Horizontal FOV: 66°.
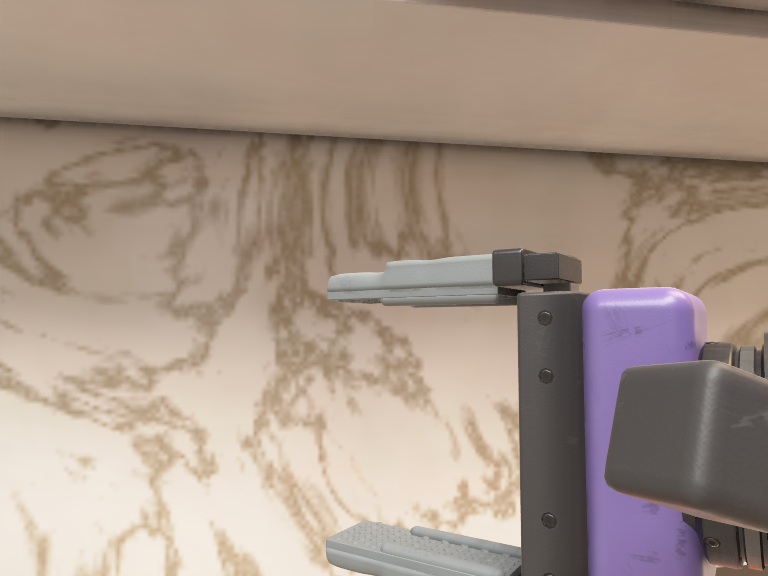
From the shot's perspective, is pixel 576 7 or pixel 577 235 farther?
pixel 577 235

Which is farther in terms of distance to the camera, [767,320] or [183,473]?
[767,320]

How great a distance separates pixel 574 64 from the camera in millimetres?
469

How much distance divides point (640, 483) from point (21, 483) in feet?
2.10

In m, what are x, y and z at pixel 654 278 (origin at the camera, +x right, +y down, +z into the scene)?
(0.323, -0.011, 0.709)

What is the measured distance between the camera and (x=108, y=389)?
0.60m

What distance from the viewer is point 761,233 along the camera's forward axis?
2.425 feet

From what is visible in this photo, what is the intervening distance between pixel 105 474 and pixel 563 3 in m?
0.58

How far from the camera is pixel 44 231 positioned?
0.59m

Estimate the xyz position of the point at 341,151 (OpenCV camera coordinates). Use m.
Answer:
(-0.047, -0.150, 0.653)

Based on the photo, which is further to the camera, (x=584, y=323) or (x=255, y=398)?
(x=255, y=398)

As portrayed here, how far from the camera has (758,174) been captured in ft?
2.44

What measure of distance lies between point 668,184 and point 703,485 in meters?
0.71

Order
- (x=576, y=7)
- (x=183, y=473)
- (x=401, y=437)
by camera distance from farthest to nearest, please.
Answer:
(x=401, y=437), (x=183, y=473), (x=576, y=7)

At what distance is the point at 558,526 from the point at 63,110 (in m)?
0.59

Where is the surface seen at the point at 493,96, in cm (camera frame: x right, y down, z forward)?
(9.9, -17.2, 53.5)

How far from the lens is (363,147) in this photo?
2.156 feet

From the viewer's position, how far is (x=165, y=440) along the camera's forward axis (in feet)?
1.98

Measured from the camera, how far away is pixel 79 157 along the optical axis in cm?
60.5

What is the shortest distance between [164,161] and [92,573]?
417mm

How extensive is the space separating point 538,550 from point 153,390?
0.51 metres

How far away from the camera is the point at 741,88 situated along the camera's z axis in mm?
515

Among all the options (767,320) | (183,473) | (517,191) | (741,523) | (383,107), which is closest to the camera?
(741,523)
